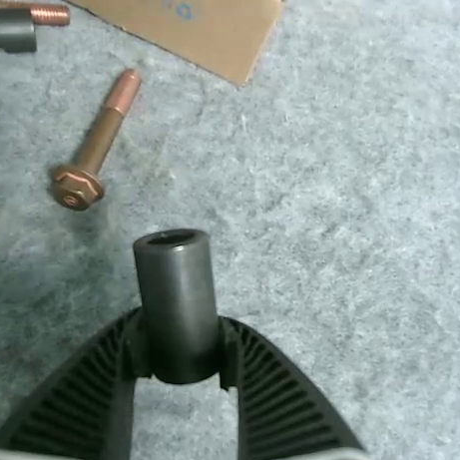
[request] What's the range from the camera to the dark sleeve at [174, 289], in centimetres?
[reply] 11.0 cm
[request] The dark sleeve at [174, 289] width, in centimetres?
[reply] 1.9 cm
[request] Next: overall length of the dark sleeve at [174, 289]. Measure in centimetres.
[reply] 4.0 cm
